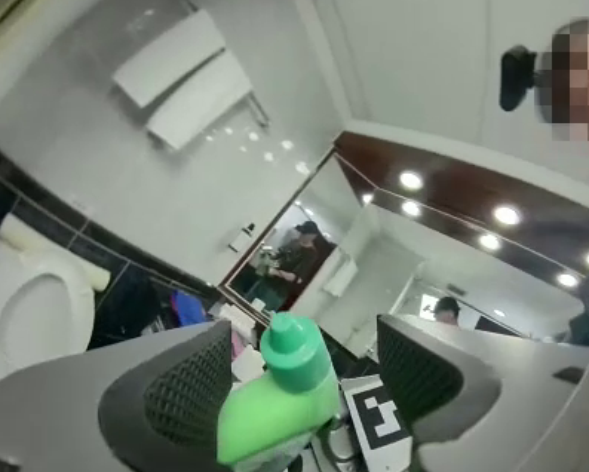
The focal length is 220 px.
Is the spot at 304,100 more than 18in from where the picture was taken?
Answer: Yes.
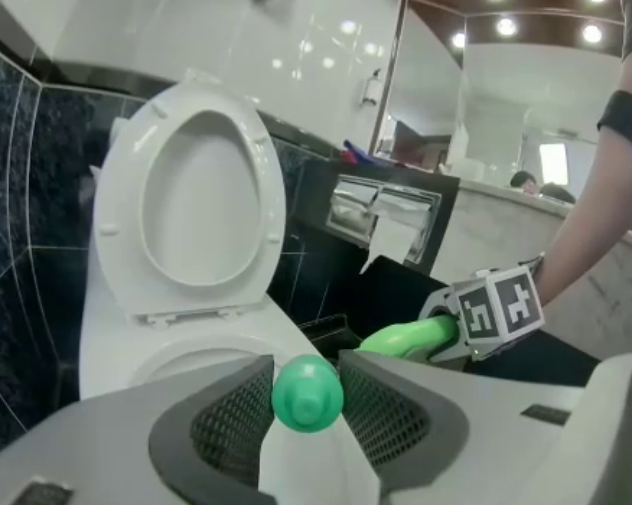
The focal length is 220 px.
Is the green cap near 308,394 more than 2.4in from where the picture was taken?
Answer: Yes.
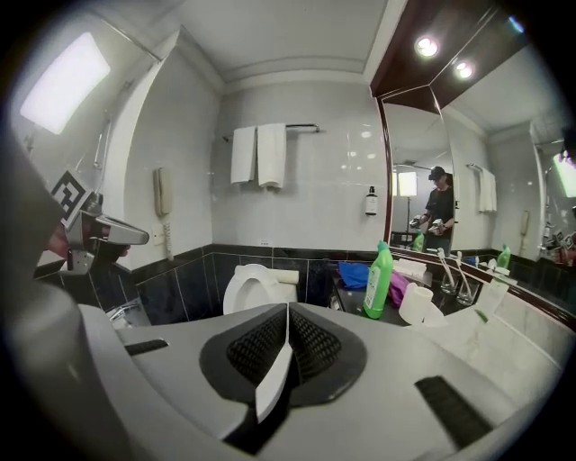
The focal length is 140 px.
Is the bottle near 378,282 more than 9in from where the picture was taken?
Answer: Yes.
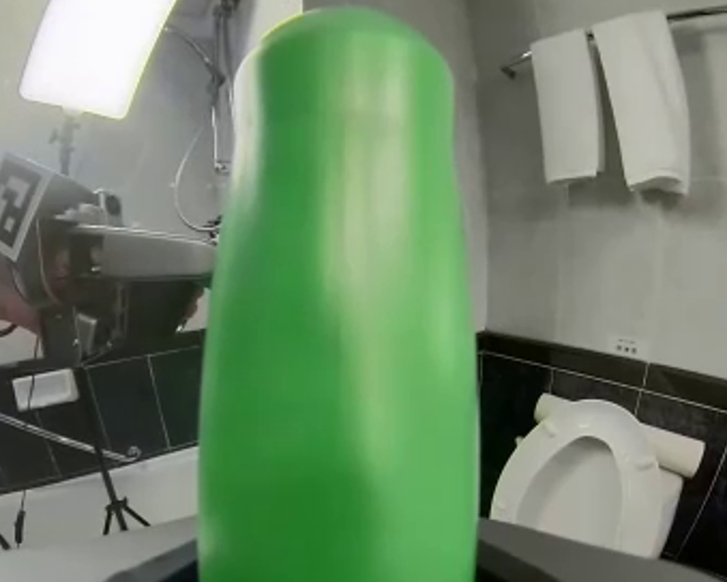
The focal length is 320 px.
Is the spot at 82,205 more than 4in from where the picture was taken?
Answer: Yes.
